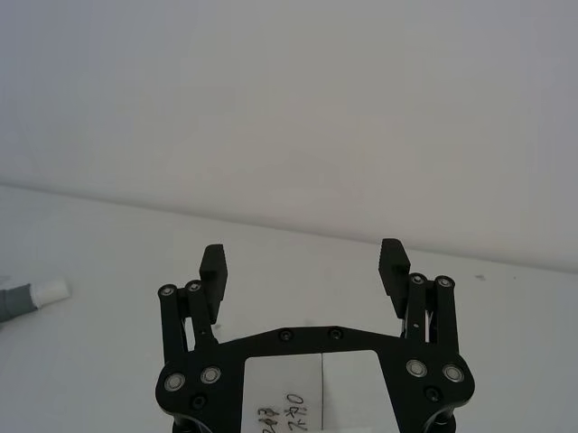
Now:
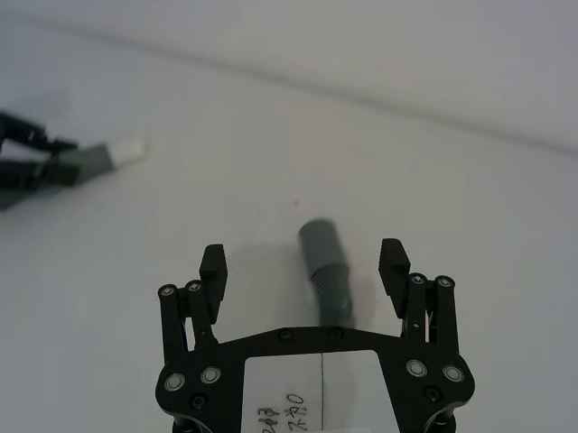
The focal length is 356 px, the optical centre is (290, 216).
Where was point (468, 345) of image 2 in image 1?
out of view
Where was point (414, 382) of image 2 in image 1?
on the gripper
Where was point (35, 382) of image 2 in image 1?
out of view
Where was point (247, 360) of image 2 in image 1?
on the gripper
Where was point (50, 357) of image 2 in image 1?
out of view
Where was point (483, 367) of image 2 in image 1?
out of view
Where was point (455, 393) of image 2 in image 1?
on the gripper
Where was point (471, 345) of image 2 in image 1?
out of view
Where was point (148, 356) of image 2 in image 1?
out of view
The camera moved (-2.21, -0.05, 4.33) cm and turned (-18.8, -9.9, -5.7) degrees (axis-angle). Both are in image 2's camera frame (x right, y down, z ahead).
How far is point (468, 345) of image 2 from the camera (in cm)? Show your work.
Same point in image 1: out of view, so can't triangulate
Depth by eye ≈ 20.3 cm
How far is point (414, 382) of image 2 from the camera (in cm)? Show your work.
Same point in image 1: it moves with the camera, so can't triangulate
Depth by eye ≈ 10.2 cm
